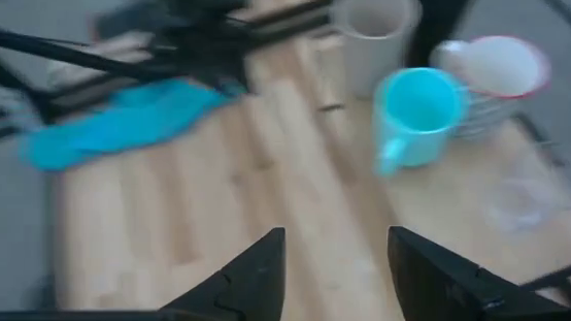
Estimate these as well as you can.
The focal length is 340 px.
Measured horizontally, which side edge of the photo is a longer distance from the cyan handled mug at (422, 98): left or right?
left
If a curtain were drawn across the photo starting from the left edge, would the cyan handled mug at (422, 98) be hidden before the centre is?
no
